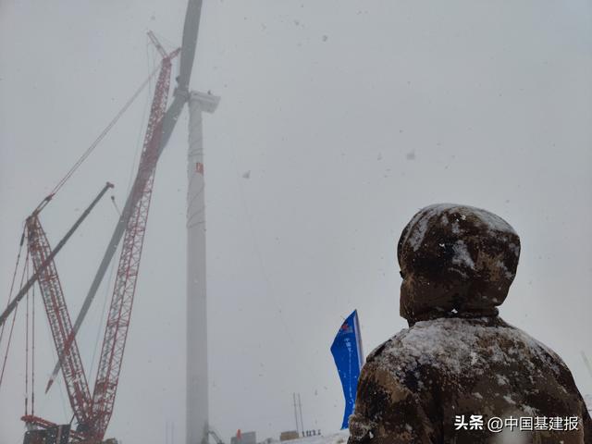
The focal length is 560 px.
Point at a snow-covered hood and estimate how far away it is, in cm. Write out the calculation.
Position in the image: (455, 263)
Edge pixels: (400, 298), (511, 227)
Span in the image = sqrt((511 - 400)**2 + (298 - 227)**2) = 132 px
Physical span ~ 30.0 cm
Distance from the camera = focal length * physical span / span in the image = 560 * 30.0 / 132 = 127.3 cm
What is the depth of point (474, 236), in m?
1.272
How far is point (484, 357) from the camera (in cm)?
122.2
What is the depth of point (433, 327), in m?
1.243
